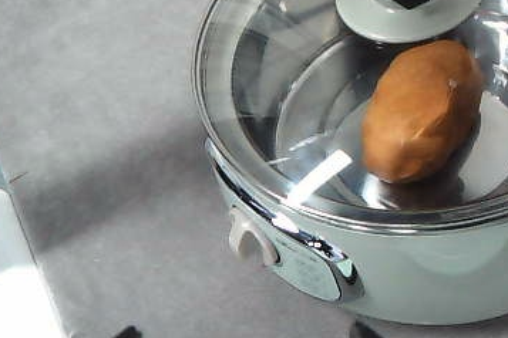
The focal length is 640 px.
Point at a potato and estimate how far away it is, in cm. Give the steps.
Pixel: (423, 110)
Opposite edges: (374, 174), (468, 49)
Apparent size = sqrt((468 - 374)^2 + (174 - 49)^2) = 156 px
Real size: about 9.0 cm
Distance = focal length * real size / apparent size = 640 * 9.0 / 156 = 36.9 cm
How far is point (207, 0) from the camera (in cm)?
60.2
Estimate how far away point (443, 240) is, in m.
0.29
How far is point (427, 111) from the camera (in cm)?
35.2
